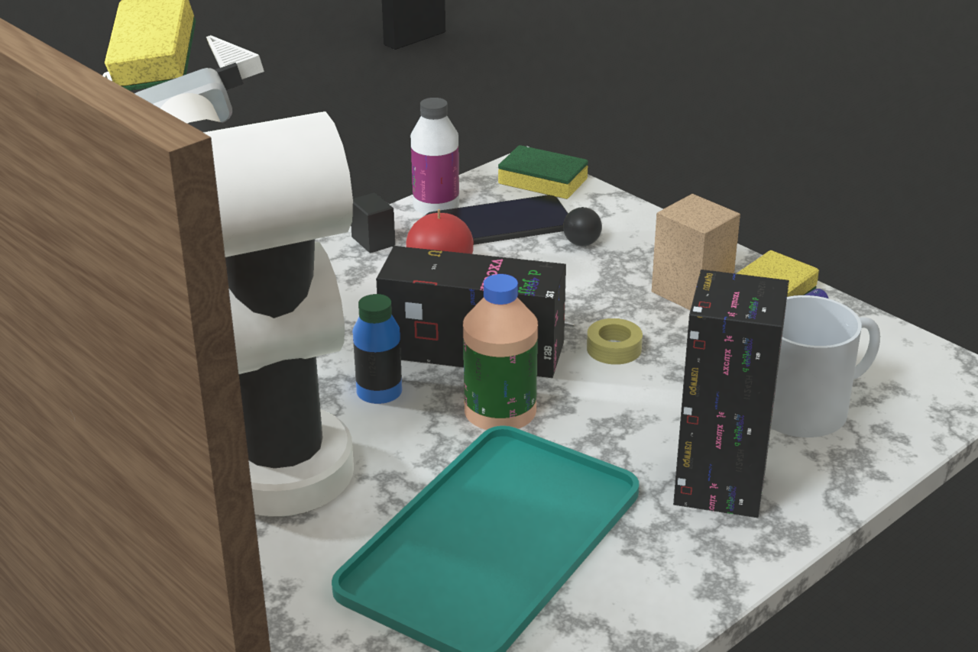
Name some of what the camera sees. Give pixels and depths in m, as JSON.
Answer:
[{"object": "block", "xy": [373, 223], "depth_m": 1.601}, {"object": "ball", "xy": [582, 226], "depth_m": 1.604}]

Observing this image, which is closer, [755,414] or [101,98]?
[101,98]

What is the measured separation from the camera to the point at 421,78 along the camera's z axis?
4.134m

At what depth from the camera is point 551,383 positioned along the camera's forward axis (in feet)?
4.634

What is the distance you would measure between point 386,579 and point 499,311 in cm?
26.1

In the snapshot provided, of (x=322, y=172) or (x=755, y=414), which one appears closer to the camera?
(x=322, y=172)

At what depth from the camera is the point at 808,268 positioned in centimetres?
153.8

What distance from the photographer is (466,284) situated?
4.558 feet

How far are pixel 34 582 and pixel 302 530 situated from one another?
0.315 m

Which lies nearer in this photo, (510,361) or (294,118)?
(294,118)

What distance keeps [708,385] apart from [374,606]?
0.316 meters

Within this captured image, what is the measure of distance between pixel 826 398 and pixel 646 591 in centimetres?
27.0

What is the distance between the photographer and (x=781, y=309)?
1161 mm

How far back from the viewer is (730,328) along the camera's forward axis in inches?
45.42

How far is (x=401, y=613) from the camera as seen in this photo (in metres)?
1.149

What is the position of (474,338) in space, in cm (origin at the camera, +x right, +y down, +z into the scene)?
(-1.3, 1.1, 130.5)

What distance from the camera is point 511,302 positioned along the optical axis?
51.28 inches

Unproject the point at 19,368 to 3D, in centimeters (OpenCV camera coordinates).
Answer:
(-25.8, 2.3, 81.7)
